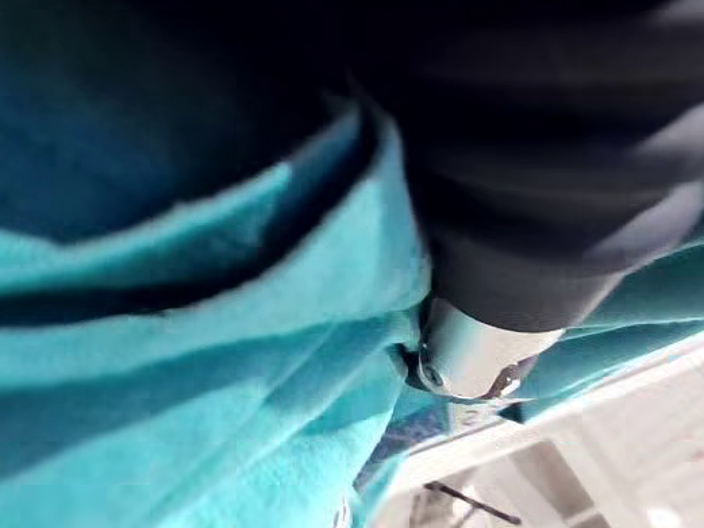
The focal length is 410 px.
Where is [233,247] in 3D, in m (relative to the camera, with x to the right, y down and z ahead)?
(-0.020, -0.003, 0.069)

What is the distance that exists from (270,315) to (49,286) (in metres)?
0.03

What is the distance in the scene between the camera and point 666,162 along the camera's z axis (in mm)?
60

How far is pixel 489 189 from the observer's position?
0.07 metres

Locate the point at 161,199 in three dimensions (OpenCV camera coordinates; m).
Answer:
(-0.031, -0.011, 0.065)

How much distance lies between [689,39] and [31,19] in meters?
0.10

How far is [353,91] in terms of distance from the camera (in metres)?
0.08

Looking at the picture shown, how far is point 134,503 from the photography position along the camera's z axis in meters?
0.06

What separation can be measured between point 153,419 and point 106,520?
0.049ft

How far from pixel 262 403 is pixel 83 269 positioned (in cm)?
4.2

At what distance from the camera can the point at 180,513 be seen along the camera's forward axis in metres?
0.07

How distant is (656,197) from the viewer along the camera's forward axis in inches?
2.75

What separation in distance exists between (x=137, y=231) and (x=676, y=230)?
0.10m

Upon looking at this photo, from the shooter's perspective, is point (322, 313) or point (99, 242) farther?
point (322, 313)

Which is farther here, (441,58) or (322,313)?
(322,313)

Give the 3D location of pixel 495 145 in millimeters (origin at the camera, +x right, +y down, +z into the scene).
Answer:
(23, -19, 66)

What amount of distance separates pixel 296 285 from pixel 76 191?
38 mm

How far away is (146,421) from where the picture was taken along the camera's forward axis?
65 mm

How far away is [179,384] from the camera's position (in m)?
0.07

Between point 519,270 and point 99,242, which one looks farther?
point 519,270

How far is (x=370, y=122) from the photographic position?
76mm
